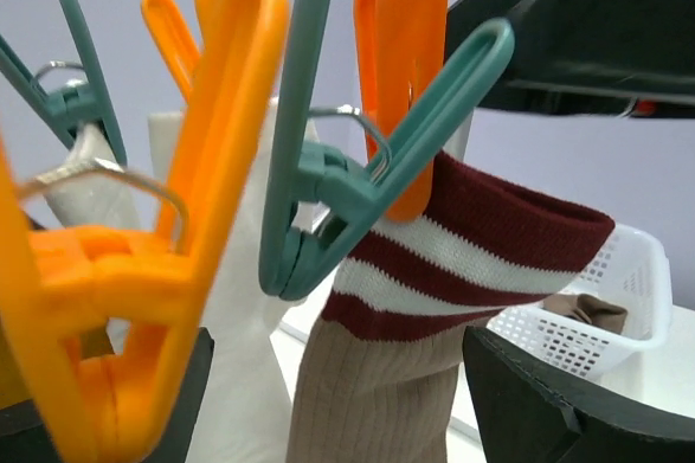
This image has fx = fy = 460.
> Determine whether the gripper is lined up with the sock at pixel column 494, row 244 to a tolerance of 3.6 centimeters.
No.
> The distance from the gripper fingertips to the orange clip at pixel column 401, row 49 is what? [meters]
Around 0.086 meters.
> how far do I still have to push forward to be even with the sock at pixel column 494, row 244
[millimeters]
Around 6 millimeters.
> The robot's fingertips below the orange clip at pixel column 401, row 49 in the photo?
Yes.
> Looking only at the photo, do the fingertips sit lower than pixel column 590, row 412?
No.
